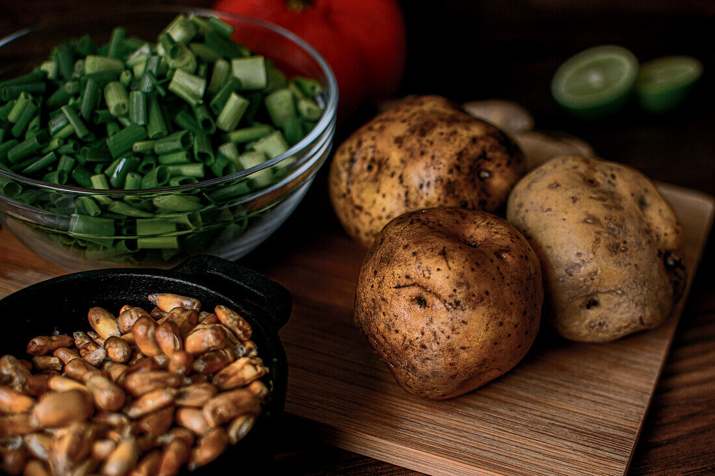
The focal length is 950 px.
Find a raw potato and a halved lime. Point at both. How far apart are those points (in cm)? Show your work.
Raw potato: pixel (420, 165), depth ≈ 37.5 cm
Halved lime: pixel (595, 80), depth ≈ 52.3 cm
Gap across the image ≈ 12.1 cm
Depth gap = 52.3 - 37.5 = 14.8 cm
Distance = √(gap across the image² + depth gap²) = √(12.1² + 14.8²) = 19.1 cm
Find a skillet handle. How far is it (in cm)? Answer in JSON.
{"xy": [244, 286], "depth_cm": 32.8}
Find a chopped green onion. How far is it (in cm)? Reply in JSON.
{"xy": [156, 120], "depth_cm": 37.2}
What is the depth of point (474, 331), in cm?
32.5
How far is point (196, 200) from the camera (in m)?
0.35
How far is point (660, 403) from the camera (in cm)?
37.0
